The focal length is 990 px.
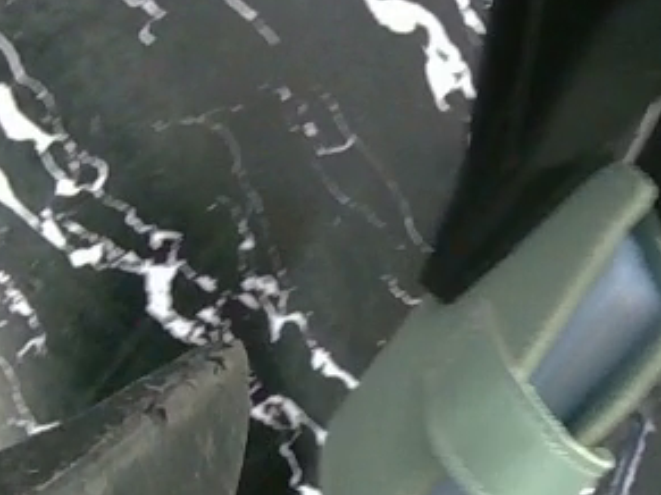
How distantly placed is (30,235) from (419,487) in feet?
0.363

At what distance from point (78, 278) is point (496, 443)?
0.379 ft

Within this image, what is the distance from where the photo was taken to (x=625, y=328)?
183mm

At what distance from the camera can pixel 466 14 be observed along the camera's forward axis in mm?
369

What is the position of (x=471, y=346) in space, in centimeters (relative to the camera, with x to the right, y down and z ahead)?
(2.8, 1.9, 19.3)

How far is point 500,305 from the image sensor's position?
0.640 ft

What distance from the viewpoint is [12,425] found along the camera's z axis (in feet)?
0.763

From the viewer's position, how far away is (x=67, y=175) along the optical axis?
9.85 inches

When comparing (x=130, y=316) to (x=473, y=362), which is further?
(x=130, y=316)

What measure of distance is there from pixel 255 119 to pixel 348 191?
4.0 cm

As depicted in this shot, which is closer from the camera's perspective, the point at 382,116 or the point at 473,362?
the point at 473,362

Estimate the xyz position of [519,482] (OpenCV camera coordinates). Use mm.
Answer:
(36, 44, 182)

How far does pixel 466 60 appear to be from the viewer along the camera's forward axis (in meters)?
0.365

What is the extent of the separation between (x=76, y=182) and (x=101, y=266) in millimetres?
21

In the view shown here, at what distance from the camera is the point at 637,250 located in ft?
0.598

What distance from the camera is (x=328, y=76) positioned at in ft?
1.032

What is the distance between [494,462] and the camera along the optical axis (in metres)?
0.182

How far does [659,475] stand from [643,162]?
0.792ft

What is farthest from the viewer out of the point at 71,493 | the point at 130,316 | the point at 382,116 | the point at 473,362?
the point at 382,116

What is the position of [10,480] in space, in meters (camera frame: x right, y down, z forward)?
(-0.029, 0.022, 0.097)

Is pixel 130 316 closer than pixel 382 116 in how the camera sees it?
Yes

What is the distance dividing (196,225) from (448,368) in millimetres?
102

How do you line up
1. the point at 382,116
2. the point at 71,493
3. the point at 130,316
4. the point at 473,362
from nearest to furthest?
the point at 71,493
the point at 473,362
the point at 130,316
the point at 382,116
